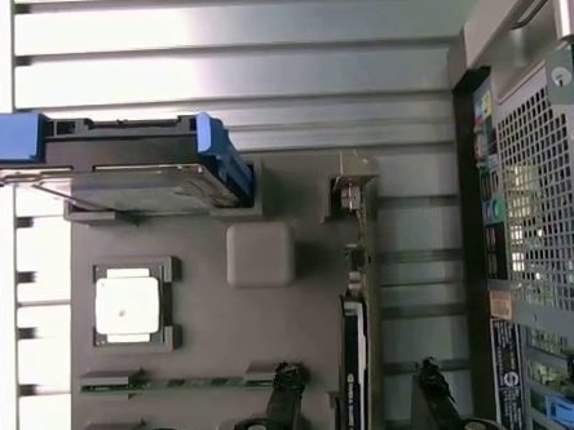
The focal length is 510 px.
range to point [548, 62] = 22 centimeters.
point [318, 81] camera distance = 39 centimeters.
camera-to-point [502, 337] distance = 34 centimeters.
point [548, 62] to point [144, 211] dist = 26 centimeters.
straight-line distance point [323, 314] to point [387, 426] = 9 centimeters.
